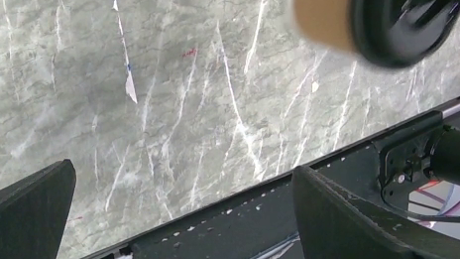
A stop to keep the lid at <403, 7> from being shoved away by the gripper should go on which side of the lid at <403, 7>, left or right, in the camera's view?
A. left
B. right
B.
If the photo were flipped vertically, which side would the lid at <403, 7> be on, left or right?
A. left
B. right
B.
